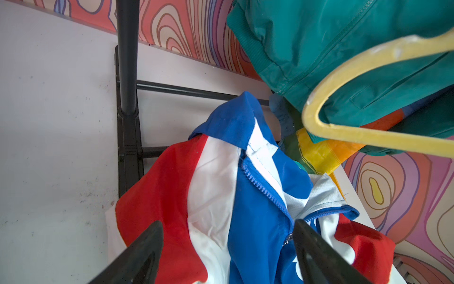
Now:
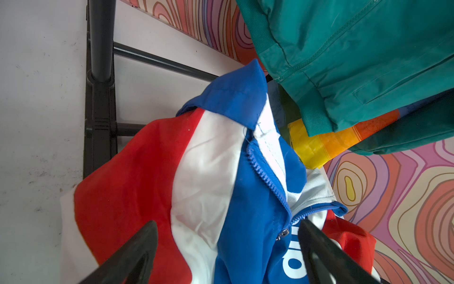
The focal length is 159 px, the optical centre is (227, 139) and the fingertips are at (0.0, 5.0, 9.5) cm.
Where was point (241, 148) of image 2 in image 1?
[238, 164]
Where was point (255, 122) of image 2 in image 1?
[246, 143]
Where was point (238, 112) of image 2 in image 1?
[232, 136]
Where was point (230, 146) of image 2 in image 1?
[229, 163]
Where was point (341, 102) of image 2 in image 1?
[339, 109]
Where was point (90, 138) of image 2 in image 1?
[122, 162]
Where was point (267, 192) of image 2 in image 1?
[265, 200]
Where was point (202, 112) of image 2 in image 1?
[206, 137]
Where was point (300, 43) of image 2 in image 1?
[295, 60]
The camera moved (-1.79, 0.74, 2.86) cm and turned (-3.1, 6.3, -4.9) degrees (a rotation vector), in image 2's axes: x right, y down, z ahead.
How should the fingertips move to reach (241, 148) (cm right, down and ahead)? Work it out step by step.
Same point in image 1: (238, 164)
Lens distortion: small
With the camera's turn undone = (238, 164) rotated by (3.1, -6.3, 4.9) degrees = (219, 155)
Disparity in x = 219 - 241 = -22 px
Pixels from centre = 219 - 227 = -8 px
Depth = (focal length × move right - pixels from centre × move ahead) / disparity = (159 × (-1.79) - (-8) × 2.86) / (-22) = (-284.61 - (-22.88)) / (-22) = -261.73 / (-22) = 11.9 cm
Right of the camera = (x - centre x) × depth / focal length = (241 - 227) × 11.9 / 159 = 1.0 cm
Down from the camera = (y - centre y) × depth / focal length = (148 - 139) × 11.9 / 159 = 0.7 cm
From the fingertips = (right, down, depth) - fingertips = (1.0, 0.7, 11.9) - (0.0, 5.0, 9.5) = (1.0, -4.3, 2.4) cm
Is that point where the fingertips would close? no
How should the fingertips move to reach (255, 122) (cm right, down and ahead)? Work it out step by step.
Same point in image 1: (246, 143)
Lens distortion: small
With the camera's turn undone = (246, 143) rotated by (3.1, -6.3, 4.9) degrees = (228, 135)
Disparity in x = 228 - 255 = -27 px
Pixels from centre = 228 - 227 = 1 px
Depth = (focal length × move right - pixels from centre × move ahead) / disparity = (159 × (-1.79) - 1 × 2.86) / (-27) = (-284.61 - 2.86) / (-27) = -287.47 / (-27) = 10.6 cm
Right of the camera = (x - centre x) × depth / focal length = (255 - 227) × 10.6 / 159 = 1.9 cm
Down from the camera = (y - centre y) × depth / focal length = (122 - 139) × 10.6 / 159 = -1.1 cm
From the fingertips = (right, down, depth) - fingertips = (1.9, -1.1, 10.6) - (0.0, 5.0, 9.5) = (1.9, -6.1, 1.1) cm
Is that point where the fingertips would close? no
